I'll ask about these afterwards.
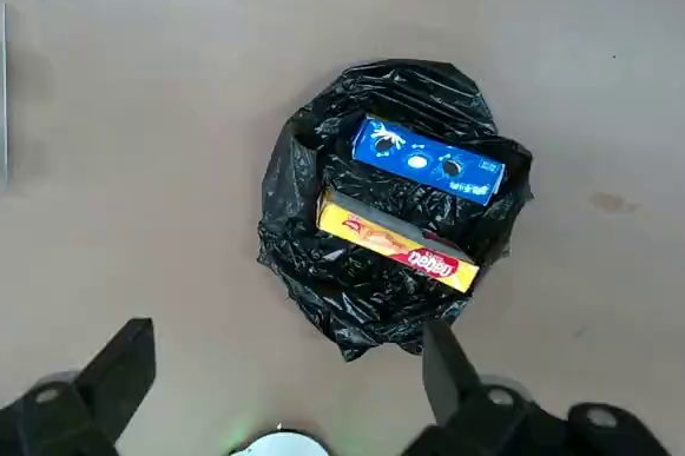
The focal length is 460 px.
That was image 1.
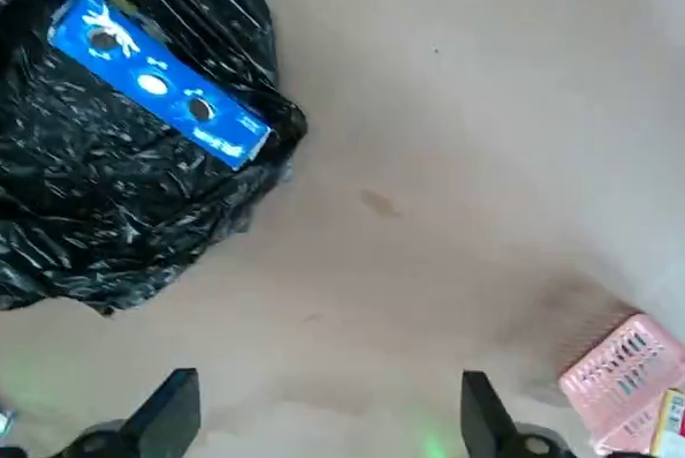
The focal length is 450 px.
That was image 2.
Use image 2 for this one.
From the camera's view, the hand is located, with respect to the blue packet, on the right.
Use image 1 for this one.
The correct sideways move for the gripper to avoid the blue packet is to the left.
